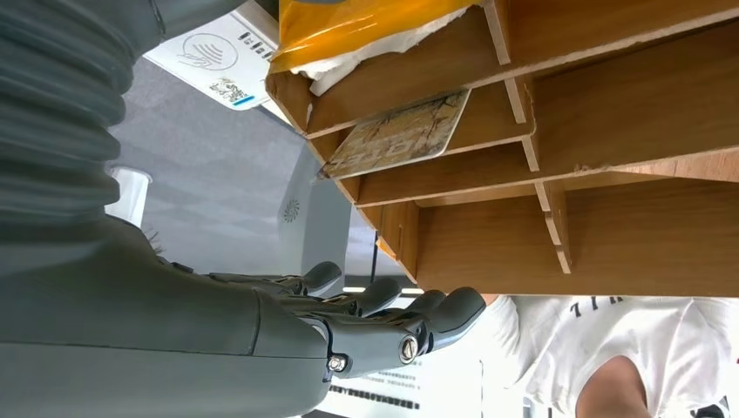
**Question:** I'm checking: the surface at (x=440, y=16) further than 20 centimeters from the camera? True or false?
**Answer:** false

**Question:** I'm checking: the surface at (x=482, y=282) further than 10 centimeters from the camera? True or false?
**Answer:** true

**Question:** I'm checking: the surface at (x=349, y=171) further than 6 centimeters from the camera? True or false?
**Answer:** true

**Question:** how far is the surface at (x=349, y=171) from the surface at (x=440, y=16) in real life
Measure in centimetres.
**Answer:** 6.4

